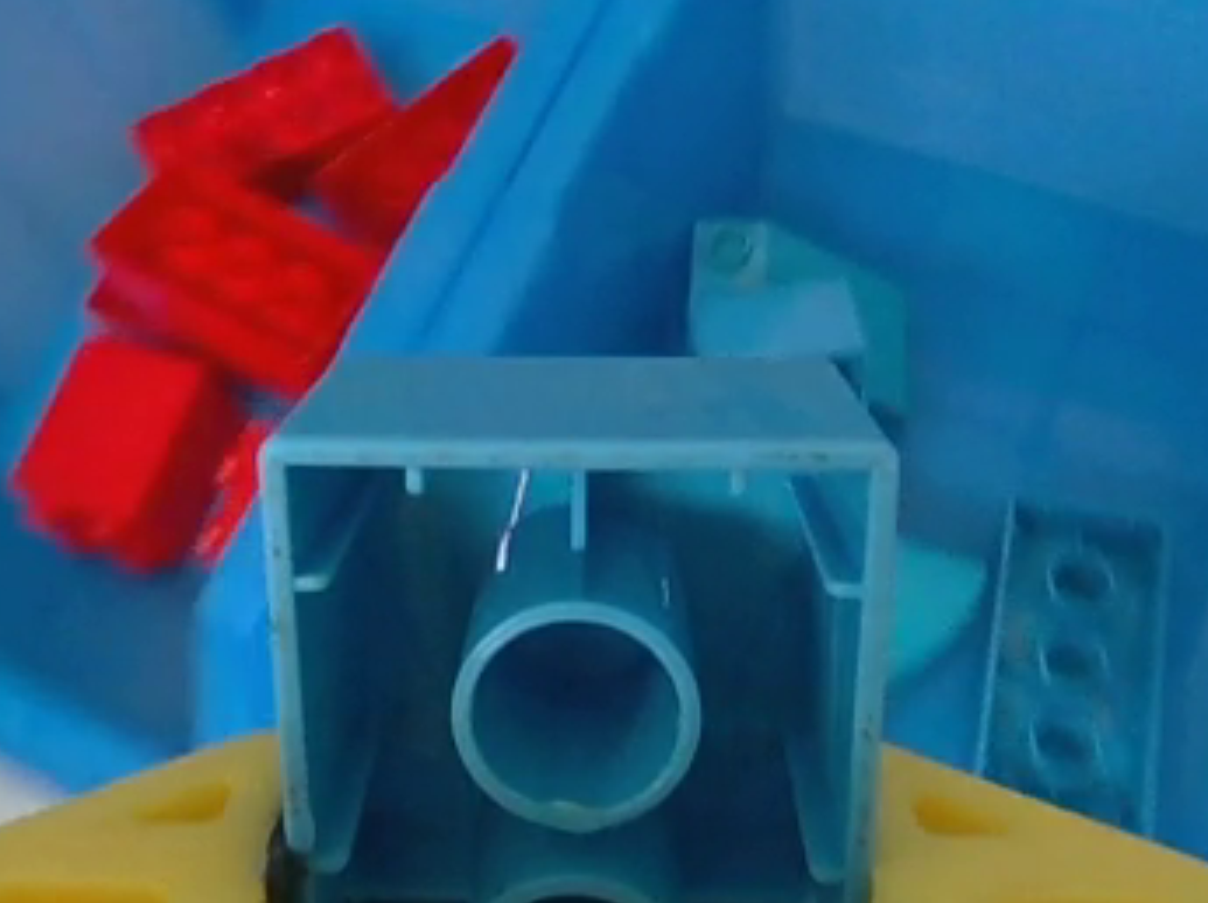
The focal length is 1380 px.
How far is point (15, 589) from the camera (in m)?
0.32
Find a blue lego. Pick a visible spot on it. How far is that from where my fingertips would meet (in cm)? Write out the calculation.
Where the fingertips would meet: at (573, 814), depth: about 9.4 cm
Blue lego: at (579, 593), depth: about 7.1 cm
Forward = object depth - fingertip depth = 7.1 - 9.4 = -2.3 cm
Right of the fingertips: about 0.0 cm
Down from the fingertips: about -2.0 cm
Distance = sqrt(forward^2 + right^2 + down^2) = sqrt((-2.3)^2 + 0.0^2 + (-2.0)^2) = 3.0 cm
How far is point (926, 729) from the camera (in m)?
0.27
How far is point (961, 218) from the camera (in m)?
0.34
